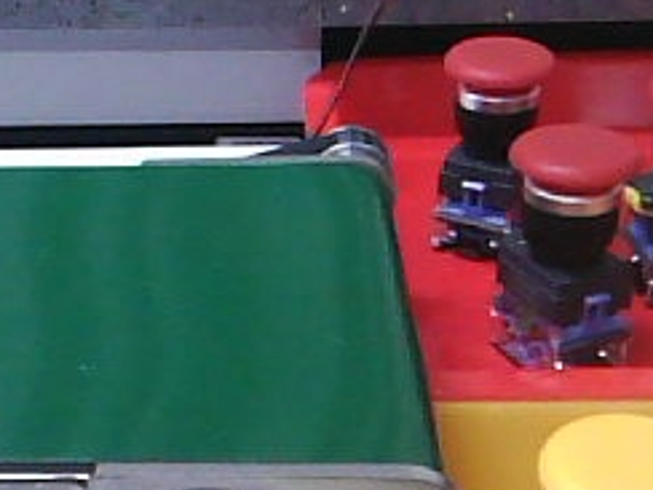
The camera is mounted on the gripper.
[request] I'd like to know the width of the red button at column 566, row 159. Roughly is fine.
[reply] Roughly 4 centimeters.
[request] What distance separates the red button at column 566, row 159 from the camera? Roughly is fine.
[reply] That's 39 centimeters.
